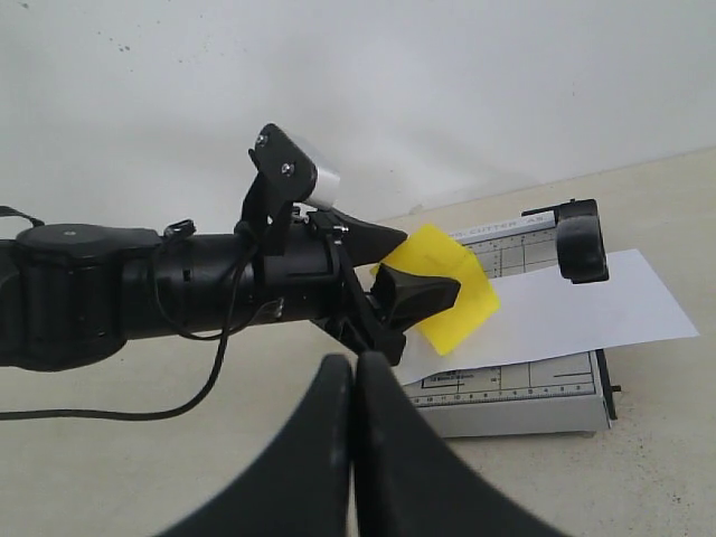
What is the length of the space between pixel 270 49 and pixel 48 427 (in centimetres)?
50.8

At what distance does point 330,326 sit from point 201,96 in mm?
472

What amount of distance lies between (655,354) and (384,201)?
0.403 metres

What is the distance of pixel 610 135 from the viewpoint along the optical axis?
61.3cm

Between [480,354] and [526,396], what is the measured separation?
0.176 feet

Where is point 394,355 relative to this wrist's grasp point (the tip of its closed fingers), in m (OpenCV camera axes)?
(0.025, 0.038, 0.232)

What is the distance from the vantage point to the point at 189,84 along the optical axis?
2.307 feet

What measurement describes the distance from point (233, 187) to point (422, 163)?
0.275 m

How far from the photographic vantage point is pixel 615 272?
1.416 feet

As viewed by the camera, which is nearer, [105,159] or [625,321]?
[625,321]

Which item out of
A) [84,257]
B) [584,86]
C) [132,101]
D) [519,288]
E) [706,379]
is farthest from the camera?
[132,101]

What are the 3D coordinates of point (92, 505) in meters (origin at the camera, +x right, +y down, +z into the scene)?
(-0.238, 0.234, 0.502)

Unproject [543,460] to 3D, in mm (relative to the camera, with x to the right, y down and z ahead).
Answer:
(123, 141, 365)

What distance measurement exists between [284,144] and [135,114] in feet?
1.754

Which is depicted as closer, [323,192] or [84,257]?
[84,257]

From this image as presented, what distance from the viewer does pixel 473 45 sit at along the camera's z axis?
0.591 meters

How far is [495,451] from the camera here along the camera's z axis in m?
0.385

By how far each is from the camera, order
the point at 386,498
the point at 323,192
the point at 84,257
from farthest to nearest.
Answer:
the point at 323,192
the point at 84,257
the point at 386,498

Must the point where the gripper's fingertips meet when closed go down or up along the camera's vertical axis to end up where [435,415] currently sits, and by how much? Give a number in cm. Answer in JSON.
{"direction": "down", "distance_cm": 8.8}

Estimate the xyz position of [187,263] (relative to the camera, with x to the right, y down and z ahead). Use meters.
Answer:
(-0.090, 0.010, 0.294)

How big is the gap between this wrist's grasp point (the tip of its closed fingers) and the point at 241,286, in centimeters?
19.7

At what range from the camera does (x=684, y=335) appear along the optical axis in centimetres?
36.3

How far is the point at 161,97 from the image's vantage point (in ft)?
2.380

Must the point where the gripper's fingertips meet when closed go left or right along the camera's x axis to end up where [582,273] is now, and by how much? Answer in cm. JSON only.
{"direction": "right", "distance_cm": 9.7}

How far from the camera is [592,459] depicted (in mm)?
353

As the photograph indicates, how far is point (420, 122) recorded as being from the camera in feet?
2.158

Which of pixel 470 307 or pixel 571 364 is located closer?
pixel 571 364
